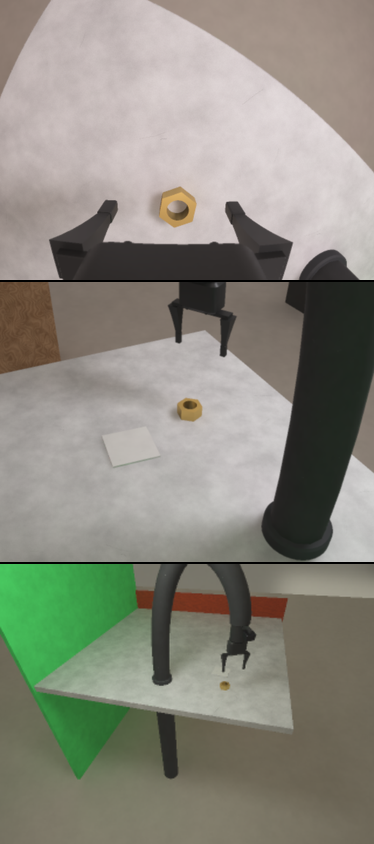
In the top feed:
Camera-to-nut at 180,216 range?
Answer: Somewhere near 266mm.
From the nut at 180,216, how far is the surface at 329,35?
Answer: Looks like 1192mm.
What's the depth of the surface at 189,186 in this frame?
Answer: Its depth is about 273mm.
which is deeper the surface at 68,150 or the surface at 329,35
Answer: The surface at 329,35 is the more distant one.
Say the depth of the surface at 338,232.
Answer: Its depth is about 305mm.
